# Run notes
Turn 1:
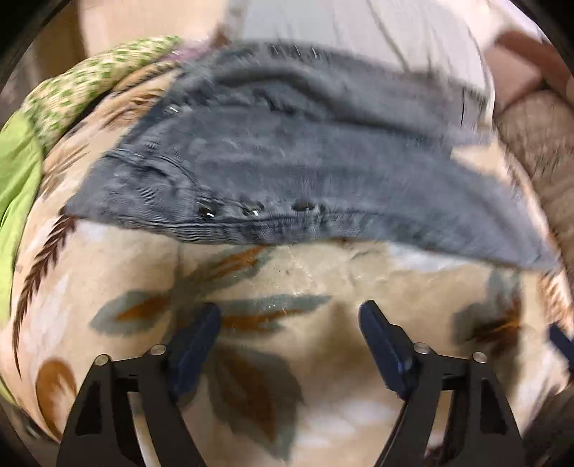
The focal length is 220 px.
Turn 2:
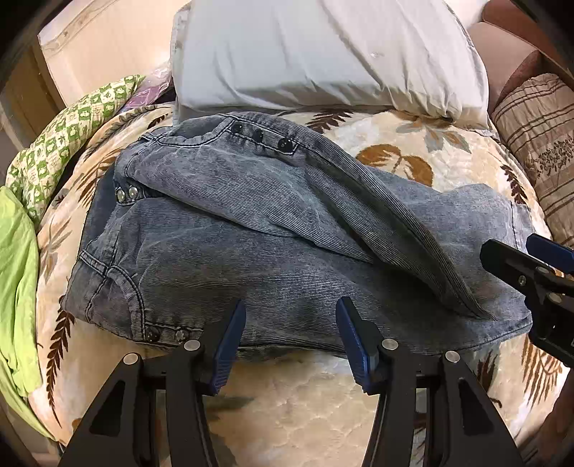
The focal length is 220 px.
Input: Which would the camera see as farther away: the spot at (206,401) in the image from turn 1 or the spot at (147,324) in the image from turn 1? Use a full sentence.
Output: Checking the spot at (206,401) in the image from turn 1 against the spot at (147,324) in the image from turn 1, the farther from the camera turns out to be the spot at (147,324) in the image from turn 1.
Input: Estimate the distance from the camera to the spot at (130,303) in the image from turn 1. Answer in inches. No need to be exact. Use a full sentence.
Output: The spot at (130,303) in the image from turn 1 appears at a camera distance of 5 inches.
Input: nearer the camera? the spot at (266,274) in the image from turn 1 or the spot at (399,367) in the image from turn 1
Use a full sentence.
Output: Of the spot at (266,274) in the image from turn 1 and the spot at (399,367) in the image from turn 1, the camera is closer to the spot at (399,367) in the image from turn 1.
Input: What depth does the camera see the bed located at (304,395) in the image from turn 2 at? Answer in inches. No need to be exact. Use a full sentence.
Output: The bed located at (304,395) in the image from turn 2 has a depth from the camera of 6 inches.
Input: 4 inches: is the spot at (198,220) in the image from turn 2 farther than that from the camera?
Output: Yes.
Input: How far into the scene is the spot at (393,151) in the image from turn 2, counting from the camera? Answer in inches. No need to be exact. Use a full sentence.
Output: Measured from the camera, the spot at (393,151) in the image from turn 2 is 11 inches away.
